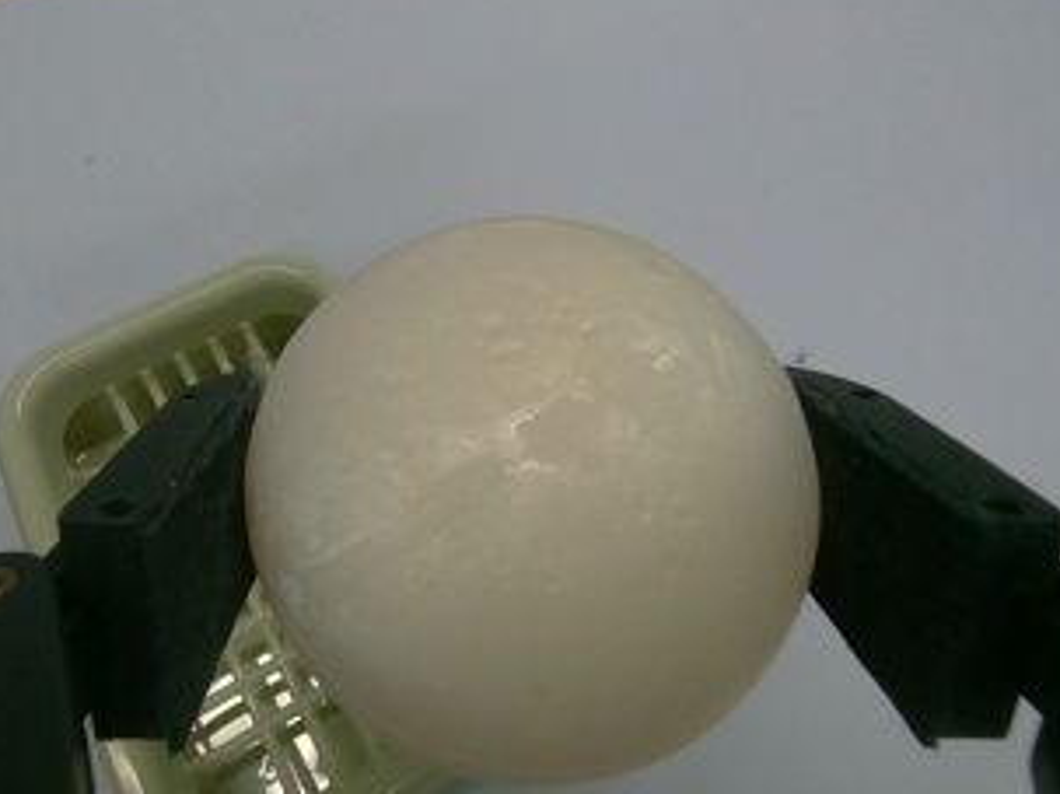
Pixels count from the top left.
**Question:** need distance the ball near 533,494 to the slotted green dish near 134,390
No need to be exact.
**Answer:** 14 cm

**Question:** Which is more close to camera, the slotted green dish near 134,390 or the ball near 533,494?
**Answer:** the ball

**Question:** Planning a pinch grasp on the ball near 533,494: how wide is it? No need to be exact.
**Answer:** 6 cm

